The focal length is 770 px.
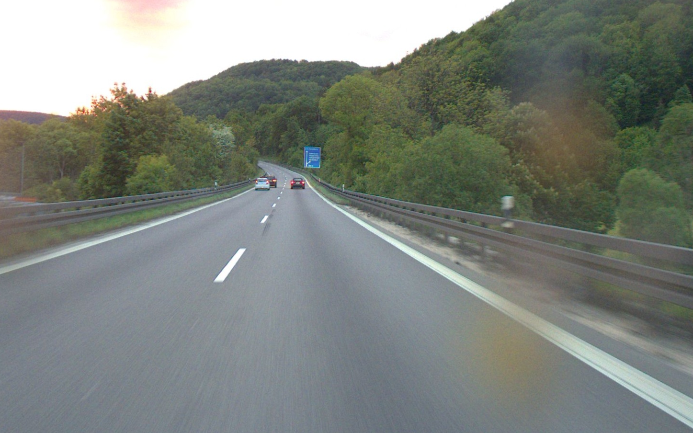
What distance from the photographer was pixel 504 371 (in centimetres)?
667

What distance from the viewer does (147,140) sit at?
228 feet

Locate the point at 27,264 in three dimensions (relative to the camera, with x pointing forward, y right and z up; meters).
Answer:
(14.15, -5.94, -0.85)

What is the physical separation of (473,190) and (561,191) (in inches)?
366

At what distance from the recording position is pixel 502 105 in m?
74.1

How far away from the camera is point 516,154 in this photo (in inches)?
2593

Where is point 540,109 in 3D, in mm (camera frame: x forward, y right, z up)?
(67520, 16749, 8854)

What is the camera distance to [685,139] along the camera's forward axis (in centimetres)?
6703

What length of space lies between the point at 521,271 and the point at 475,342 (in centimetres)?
686

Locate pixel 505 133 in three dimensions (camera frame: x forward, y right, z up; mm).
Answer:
(68558, 13962, 6959)

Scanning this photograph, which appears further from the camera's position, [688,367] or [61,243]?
[61,243]

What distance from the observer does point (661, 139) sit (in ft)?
228

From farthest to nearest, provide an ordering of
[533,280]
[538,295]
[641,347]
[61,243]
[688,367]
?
1. [61,243]
2. [533,280]
3. [538,295]
4. [641,347]
5. [688,367]

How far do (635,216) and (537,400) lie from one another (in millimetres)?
55781

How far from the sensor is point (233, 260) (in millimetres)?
15450

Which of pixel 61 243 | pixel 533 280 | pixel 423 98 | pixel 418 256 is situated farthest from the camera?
pixel 423 98

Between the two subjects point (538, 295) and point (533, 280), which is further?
point (533, 280)

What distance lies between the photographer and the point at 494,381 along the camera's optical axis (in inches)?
251

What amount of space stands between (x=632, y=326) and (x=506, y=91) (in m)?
69.8

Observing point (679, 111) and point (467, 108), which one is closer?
point (679, 111)

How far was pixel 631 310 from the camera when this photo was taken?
33.9ft

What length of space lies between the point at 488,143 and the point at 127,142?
31712 mm

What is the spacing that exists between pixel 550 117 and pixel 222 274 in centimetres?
6003
